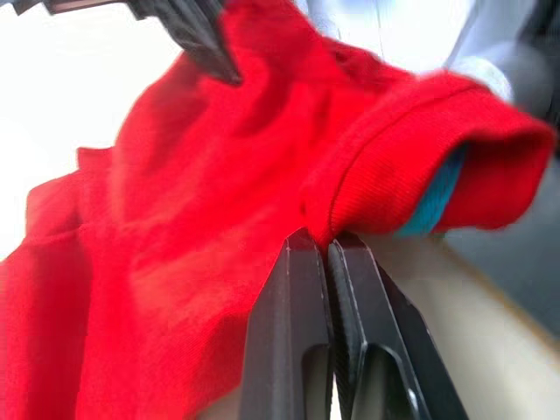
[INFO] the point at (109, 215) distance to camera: 15.7 cm
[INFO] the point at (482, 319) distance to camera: 12.7 cm
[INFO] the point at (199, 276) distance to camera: 11.5 cm
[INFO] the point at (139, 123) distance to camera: 15.6 cm
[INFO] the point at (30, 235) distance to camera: 15.3 cm
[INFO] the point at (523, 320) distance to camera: 12.2 cm
